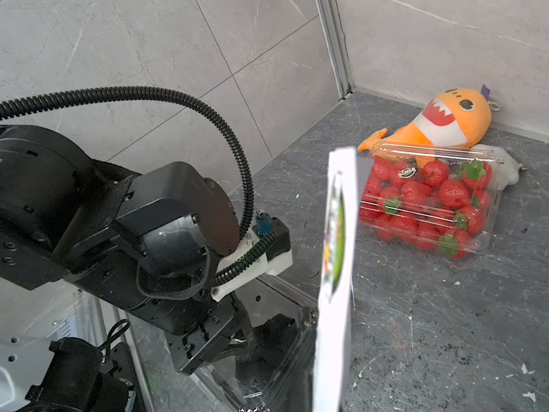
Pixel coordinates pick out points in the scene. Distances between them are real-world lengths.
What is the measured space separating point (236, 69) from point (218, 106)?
0.084 meters

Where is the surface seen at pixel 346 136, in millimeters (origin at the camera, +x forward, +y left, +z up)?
(690, -168, 148)

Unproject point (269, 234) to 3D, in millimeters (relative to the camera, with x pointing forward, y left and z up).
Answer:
(259, 2, -22)

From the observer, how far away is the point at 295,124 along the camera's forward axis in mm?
832

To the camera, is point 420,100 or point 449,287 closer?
point 449,287

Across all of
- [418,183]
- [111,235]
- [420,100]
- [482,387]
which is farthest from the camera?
[420,100]

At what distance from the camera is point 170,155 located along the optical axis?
70.0 cm

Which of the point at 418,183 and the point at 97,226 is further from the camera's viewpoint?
the point at 418,183

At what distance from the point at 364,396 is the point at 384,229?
0.209m

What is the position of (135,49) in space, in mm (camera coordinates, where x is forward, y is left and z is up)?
(594, 243, 261)

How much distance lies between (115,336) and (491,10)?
0.793 metres

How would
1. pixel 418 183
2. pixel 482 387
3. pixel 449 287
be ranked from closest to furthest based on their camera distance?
pixel 482 387 → pixel 449 287 → pixel 418 183

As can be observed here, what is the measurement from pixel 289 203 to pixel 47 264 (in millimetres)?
459

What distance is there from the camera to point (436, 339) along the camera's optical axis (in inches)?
13.83

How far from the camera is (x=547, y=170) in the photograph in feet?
1.384

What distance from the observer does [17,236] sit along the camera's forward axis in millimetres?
180

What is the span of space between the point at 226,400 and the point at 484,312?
0.325m

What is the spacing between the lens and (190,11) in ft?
2.009

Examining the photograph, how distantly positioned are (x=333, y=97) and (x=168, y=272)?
770mm

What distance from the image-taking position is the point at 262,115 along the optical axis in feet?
2.530

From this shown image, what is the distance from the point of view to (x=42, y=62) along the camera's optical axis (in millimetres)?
544

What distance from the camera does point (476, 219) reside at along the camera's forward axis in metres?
0.382

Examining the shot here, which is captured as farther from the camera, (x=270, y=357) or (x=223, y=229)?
(x=270, y=357)
